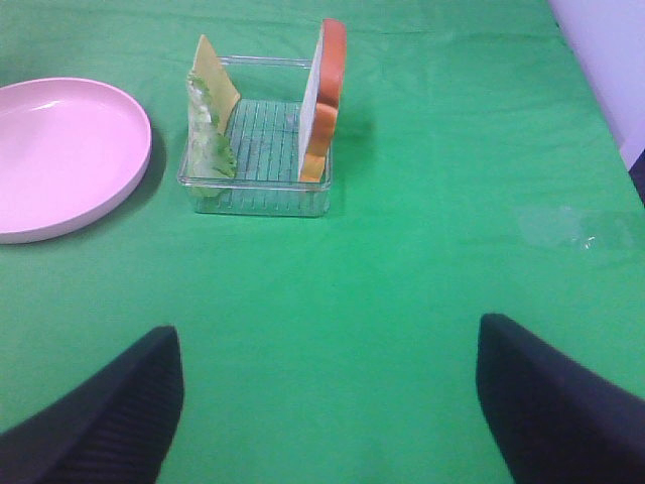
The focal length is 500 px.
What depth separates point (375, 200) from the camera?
48.3cm

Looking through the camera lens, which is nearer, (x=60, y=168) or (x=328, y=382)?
(x=328, y=382)

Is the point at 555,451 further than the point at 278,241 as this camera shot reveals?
No

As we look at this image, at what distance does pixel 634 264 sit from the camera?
44.9 centimetres

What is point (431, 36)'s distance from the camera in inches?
26.76

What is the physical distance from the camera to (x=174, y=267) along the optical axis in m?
0.42

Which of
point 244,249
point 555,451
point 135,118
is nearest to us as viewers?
point 555,451

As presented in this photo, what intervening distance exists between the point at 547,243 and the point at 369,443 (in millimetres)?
246

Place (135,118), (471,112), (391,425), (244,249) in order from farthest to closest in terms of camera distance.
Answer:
1. (471,112)
2. (135,118)
3. (244,249)
4. (391,425)

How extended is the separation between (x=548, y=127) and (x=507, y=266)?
0.699 feet

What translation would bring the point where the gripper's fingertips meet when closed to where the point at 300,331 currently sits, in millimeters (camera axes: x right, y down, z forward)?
(-17, 52, 269)

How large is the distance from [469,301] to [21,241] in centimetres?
37.4

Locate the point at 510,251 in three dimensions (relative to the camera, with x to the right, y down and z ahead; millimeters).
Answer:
(167, 25, 451)

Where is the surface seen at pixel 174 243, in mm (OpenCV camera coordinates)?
(-128, 17, 438)

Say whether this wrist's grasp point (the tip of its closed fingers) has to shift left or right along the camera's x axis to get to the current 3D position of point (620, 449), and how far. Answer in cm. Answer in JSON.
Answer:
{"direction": "right", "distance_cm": 4.0}

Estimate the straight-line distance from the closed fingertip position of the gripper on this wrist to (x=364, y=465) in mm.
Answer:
247

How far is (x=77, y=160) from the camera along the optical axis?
48.3cm

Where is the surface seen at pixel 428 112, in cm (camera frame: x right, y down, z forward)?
(12.1, -12.7, 57.5)

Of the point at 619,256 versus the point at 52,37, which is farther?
the point at 52,37

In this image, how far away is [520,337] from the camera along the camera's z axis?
10.3 centimetres

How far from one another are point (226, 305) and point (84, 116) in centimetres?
27.3

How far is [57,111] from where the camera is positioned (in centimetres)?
52.7

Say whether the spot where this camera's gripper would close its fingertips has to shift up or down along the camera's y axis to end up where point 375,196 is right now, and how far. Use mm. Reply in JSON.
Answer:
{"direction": "up", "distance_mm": 58}

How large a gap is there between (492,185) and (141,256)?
1.108 ft

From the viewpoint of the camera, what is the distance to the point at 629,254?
45.6 cm

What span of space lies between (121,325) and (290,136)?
10.03 inches

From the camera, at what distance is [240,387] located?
0.36 meters
